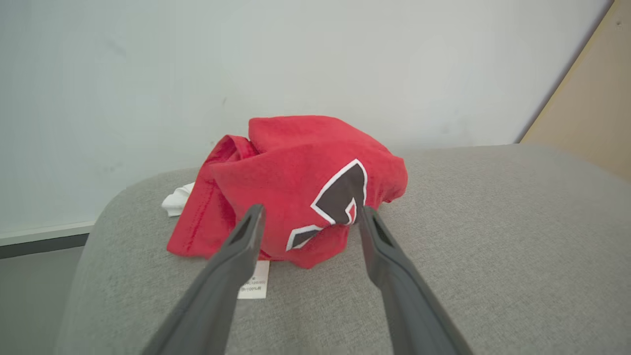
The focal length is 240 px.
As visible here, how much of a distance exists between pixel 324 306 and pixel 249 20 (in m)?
0.469

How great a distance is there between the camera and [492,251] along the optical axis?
231 millimetres

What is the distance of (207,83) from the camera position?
44.9 centimetres

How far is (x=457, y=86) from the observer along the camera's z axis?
0.650 m

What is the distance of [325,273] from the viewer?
195 millimetres

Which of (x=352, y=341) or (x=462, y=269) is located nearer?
(x=352, y=341)

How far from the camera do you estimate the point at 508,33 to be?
1.936ft

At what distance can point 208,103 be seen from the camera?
47.2 centimetres

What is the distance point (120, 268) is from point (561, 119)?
116.8 cm

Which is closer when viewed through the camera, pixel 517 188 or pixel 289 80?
pixel 517 188

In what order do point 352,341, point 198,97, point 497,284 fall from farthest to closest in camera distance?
point 198,97
point 497,284
point 352,341

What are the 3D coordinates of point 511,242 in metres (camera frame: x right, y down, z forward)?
(0.206, 0.048, 0.244)

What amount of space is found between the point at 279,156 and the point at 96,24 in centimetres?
44.0

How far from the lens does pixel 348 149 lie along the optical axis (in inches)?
5.67

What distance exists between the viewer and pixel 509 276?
207 mm

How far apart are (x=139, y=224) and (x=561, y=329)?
0.382 m

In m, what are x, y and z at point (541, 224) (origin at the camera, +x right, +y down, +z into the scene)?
(0.268, 0.033, 0.273)

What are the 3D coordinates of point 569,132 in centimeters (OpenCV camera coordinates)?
(83.3, -20.8, 73.9)

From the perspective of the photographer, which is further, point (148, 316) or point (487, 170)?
point (487, 170)

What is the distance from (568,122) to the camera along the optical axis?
738mm

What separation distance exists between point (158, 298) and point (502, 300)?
0.893 feet

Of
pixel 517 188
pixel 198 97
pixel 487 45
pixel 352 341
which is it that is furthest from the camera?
pixel 487 45

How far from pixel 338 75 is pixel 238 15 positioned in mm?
225
